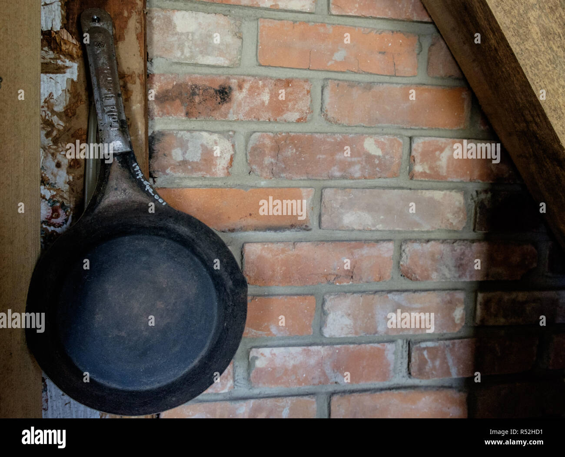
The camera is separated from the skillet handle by 56 cm.
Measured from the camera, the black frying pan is 60 cm away.
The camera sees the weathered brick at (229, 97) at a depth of 64 cm.
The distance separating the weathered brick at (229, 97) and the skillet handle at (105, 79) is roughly 15 cm.
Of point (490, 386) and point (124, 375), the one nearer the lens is point (124, 375).
